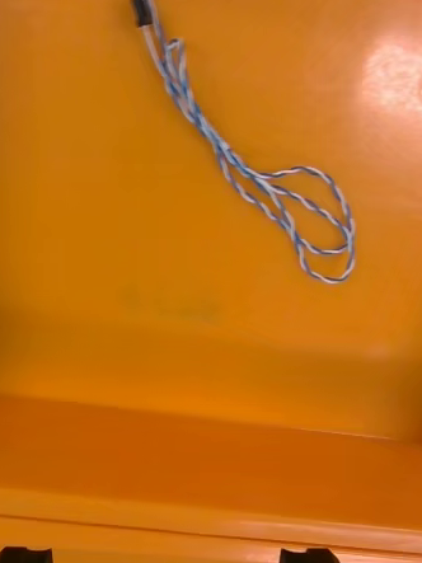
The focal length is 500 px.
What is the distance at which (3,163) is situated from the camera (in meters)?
0.223

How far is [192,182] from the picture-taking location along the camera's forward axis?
235 mm

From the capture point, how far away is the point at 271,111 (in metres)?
0.229

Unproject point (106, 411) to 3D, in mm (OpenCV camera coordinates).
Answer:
(-58, 72, 269)

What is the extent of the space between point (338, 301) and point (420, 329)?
49 millimetres

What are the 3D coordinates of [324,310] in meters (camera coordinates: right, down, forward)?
(0.058, 0.015, 0.264)

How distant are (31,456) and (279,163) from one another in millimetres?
179

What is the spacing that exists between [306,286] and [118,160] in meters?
0.111

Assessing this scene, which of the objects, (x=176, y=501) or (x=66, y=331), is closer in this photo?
(x=176, y=501)

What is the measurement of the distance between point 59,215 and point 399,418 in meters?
0.219

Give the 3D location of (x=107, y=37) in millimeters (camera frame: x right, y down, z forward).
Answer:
(-43, -101, 212)

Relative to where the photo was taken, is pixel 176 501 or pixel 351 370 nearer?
pixel 176 501

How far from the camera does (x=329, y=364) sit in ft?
0.904

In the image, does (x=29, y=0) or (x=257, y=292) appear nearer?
(x=29, y=0)

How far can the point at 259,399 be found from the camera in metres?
0.278

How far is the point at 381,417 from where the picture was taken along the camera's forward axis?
0.291 m

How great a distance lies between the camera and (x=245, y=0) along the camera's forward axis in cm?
21.4

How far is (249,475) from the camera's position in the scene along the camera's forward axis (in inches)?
9.64

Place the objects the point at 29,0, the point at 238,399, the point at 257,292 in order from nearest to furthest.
the point at 29,0
the point at 257,292
the point at 238,399

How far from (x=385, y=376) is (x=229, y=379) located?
3.42 inches

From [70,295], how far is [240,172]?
101mm

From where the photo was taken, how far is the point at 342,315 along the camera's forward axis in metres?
0.266

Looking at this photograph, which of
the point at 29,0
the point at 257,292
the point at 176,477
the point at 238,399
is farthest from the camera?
the point at 238,399
